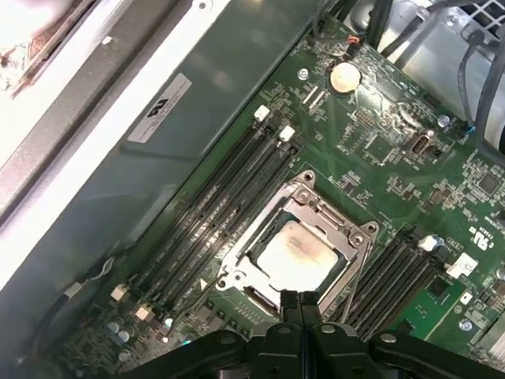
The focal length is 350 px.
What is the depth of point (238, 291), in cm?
23.6
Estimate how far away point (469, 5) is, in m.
0.232
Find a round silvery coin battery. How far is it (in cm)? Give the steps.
Location: (343, 74)
Endpoints: (332, 90), (355, 66)
Span in pixels = √((355 - 332)² + (90 - 66)²) = 33 px
Physical span ≈ 2.2 cm
Distance from the camera = focal length · physical span / span in pixels = 350 · 2.2 / 33 = 23.3 cm
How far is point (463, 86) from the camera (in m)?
0.248
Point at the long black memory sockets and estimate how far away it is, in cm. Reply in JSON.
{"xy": [231, 200], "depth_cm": 23.4}
